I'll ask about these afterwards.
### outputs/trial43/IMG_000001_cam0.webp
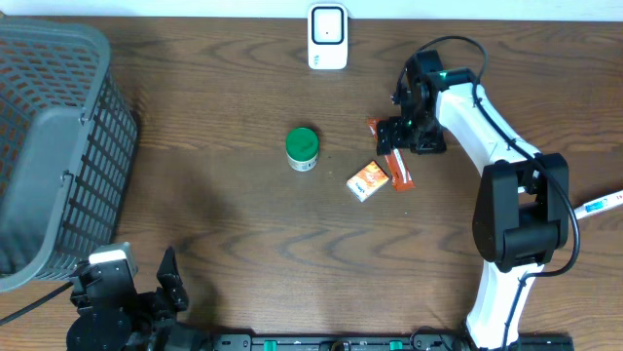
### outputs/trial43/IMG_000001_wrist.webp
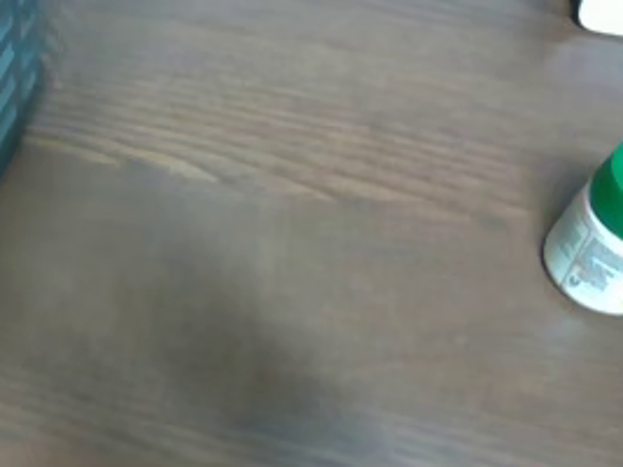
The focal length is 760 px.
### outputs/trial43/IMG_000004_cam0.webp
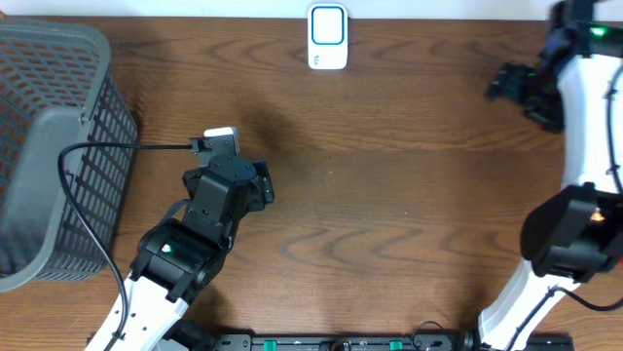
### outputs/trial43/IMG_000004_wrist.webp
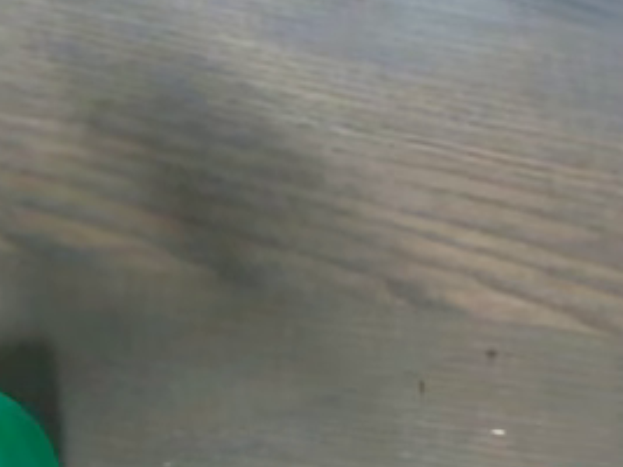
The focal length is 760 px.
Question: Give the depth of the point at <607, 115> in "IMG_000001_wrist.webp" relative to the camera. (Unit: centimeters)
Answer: 56.2

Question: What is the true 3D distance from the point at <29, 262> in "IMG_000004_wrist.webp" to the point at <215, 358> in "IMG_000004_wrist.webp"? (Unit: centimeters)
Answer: 9.0

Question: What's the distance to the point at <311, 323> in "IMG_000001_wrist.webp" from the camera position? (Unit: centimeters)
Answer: 42.3

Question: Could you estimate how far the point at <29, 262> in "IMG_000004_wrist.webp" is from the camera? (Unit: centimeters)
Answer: 31.1

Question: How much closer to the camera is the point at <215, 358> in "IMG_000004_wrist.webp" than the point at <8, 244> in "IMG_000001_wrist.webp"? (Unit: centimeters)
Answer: 9.5

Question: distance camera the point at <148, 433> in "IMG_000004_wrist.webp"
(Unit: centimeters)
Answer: 29.7

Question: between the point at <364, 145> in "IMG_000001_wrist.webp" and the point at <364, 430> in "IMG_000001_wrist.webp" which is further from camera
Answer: point at <364, 145> in "IMG_000001_wrist.webp"

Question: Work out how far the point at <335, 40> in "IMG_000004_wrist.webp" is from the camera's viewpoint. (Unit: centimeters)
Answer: 40.9

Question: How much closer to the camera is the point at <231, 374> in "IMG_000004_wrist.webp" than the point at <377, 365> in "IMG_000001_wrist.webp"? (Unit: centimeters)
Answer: 9.7

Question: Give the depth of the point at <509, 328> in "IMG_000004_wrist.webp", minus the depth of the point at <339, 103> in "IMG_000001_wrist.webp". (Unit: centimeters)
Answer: -15.9

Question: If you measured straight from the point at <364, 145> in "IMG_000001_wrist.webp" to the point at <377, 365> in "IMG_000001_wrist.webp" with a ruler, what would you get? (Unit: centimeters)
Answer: 15.6

